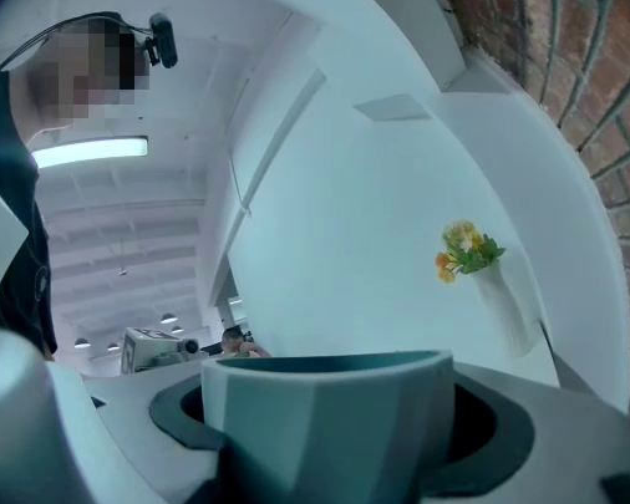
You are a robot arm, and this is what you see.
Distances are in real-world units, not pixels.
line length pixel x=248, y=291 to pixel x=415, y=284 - 5.6 ft.
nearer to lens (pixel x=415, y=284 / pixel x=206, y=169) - Pixel x=415, y=284.
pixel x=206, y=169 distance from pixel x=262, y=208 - 6.3 ft.
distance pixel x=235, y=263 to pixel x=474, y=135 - 7.4 ft.
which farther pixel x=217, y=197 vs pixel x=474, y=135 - Pixel x=217, y=197.
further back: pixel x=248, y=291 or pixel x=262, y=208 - Pixel x=248, y=291.
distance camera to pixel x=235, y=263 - 7.0 ft.
